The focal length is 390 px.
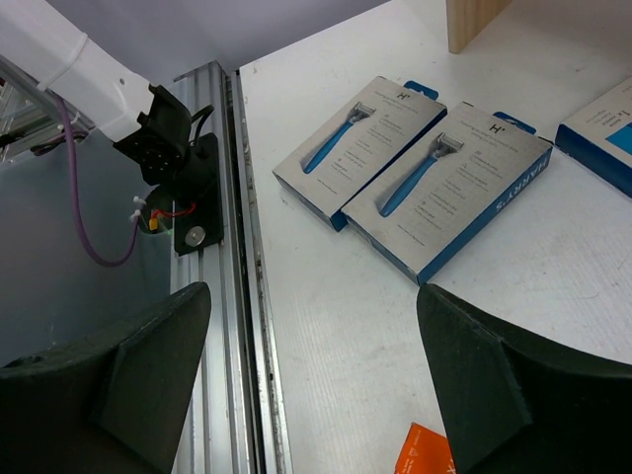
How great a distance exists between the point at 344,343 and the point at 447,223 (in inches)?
6.04

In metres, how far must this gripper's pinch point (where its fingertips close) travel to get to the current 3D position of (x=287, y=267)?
0.299

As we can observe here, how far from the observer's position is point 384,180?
41.8cm

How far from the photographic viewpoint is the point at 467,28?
1.654 feet

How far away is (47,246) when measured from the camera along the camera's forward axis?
613mm

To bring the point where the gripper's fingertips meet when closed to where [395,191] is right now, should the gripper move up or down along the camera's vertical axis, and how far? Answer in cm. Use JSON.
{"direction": "up", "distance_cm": 6.5}

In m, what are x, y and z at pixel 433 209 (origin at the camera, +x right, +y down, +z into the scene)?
(0.117, -0.025, 0.382)

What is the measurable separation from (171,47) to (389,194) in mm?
502

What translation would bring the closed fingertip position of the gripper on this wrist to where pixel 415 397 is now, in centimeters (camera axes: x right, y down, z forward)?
(9.2, 12.3, 19.0)

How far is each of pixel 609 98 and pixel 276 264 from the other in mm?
383

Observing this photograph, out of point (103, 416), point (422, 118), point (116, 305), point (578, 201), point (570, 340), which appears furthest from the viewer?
point (116, 305)

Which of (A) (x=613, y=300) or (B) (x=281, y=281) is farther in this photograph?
(B) (x=281, y=281)

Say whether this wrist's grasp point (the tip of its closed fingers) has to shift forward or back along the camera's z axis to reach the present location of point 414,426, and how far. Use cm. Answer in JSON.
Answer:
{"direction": "forward", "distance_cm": 13.7}

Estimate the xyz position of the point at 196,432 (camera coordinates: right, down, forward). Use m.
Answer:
(-0.118, 0.197, 0.387)

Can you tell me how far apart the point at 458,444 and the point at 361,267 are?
12.40 inches

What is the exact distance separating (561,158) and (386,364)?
279mm

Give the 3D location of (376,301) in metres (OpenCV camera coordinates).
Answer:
(0.063, 0.067, 0.393)

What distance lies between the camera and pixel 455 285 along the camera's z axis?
37.5 centimetres

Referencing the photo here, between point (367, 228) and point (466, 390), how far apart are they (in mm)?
303

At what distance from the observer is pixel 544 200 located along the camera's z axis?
386 mm

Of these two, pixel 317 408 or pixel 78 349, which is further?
pixel 317 408

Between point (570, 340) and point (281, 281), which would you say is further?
point (281, 281)

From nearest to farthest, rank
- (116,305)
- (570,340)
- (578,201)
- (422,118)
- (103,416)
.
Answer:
(103,416) → (570,340) → (578,201) → (422,118) → (116,305)

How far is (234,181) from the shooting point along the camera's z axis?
549 mm

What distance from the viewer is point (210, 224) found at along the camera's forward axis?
50.7 cm

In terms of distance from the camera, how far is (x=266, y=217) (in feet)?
1.617

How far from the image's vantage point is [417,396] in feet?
1.113
